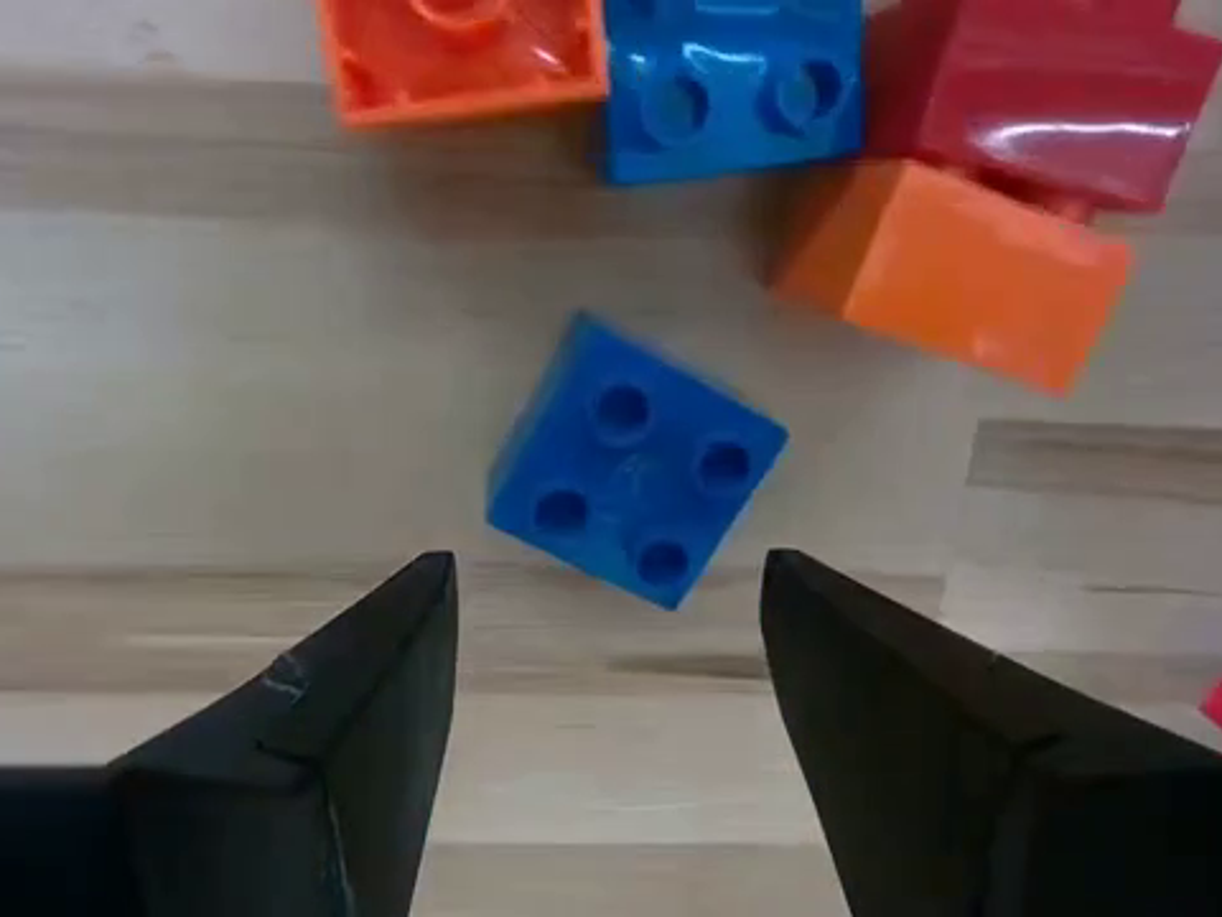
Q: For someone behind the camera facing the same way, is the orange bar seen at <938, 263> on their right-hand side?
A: Yes
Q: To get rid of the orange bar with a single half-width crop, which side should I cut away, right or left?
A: Right
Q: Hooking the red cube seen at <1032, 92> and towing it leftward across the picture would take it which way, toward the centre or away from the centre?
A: Toward the centre
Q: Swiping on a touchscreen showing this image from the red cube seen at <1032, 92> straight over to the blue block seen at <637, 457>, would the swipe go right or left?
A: Left
